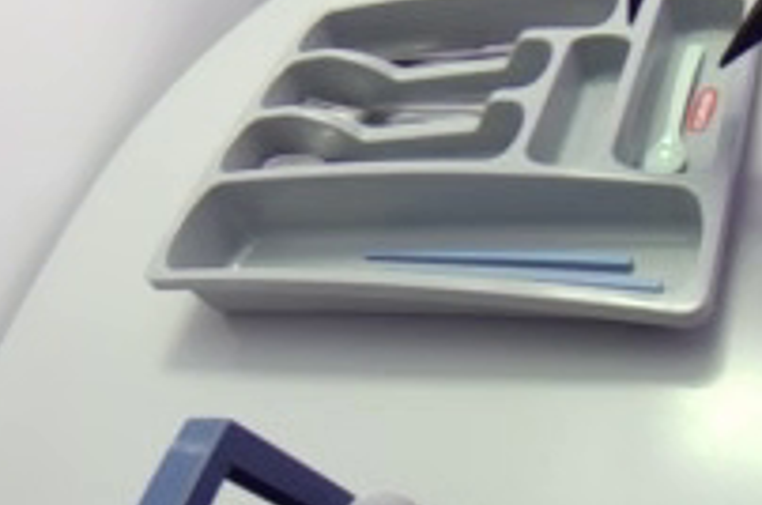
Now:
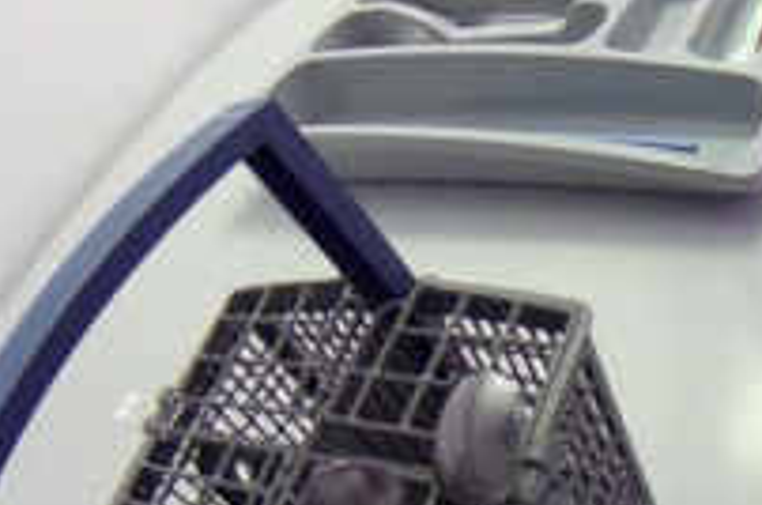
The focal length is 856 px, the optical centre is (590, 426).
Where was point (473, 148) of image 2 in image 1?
[407, 290]
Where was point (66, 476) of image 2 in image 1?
out of view
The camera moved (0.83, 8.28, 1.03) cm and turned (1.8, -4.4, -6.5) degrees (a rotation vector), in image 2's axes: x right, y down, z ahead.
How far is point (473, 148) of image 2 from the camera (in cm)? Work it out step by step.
Match in image 1: (407, 290)
Lens distortion: too large to triangulate
Depth by eye ≈ 44.0 cm
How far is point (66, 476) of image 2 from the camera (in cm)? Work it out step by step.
Match in image 1: out of view, so can't triangulate
Depth by eye ≈ 45.9 cm
